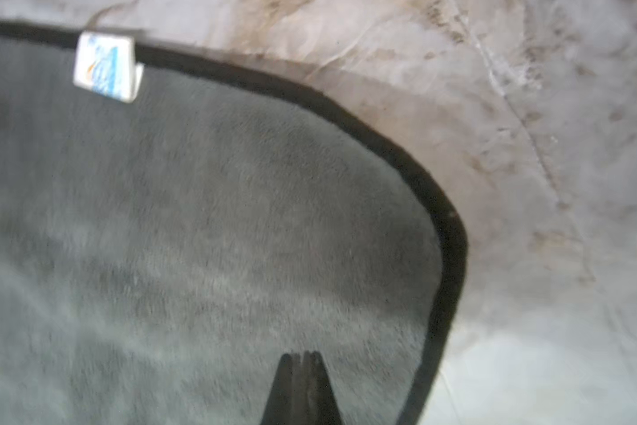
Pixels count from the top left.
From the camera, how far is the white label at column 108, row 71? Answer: 5.6 inches
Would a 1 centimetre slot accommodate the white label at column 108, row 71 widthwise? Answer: no
